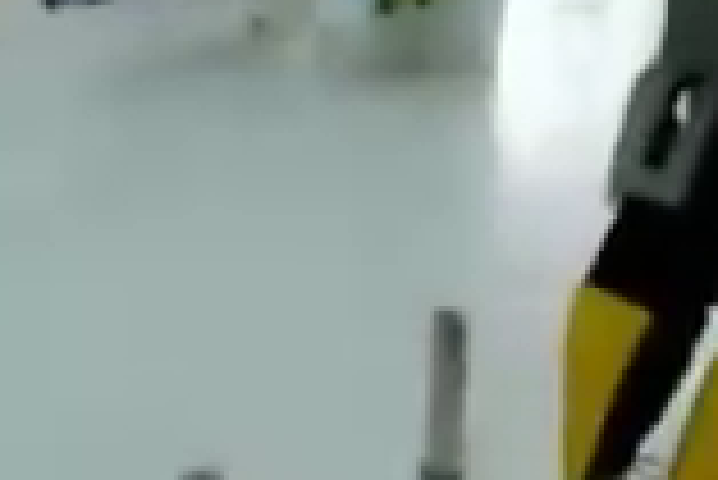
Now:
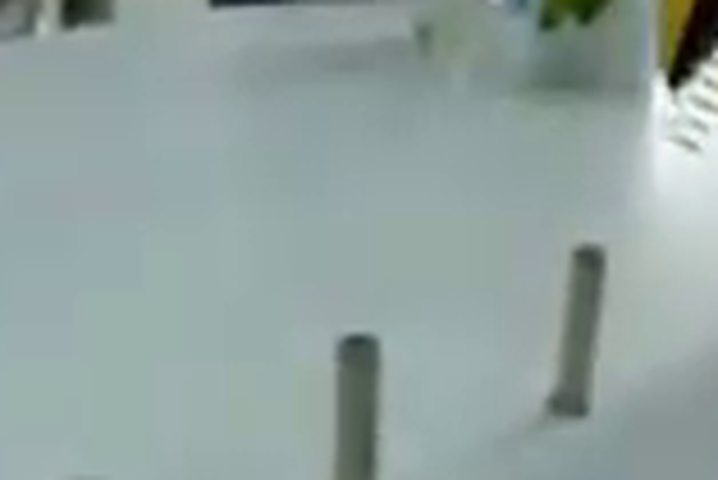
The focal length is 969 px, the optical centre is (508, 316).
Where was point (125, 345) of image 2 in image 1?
out of view
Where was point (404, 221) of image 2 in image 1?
[251, 254]
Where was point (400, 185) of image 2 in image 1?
[243, 208]
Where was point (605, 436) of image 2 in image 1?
out of view
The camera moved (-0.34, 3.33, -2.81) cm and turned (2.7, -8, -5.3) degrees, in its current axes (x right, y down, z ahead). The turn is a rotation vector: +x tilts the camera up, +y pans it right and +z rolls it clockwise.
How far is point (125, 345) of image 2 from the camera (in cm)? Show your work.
In image 1: out of view, so can't triangulate
Depth by eye ~ 35.8 cm
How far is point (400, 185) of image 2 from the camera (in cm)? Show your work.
In image 1: (243, 208)
Lens distortion: too large to triangulate
Depth by eye ~ 57.9 cm
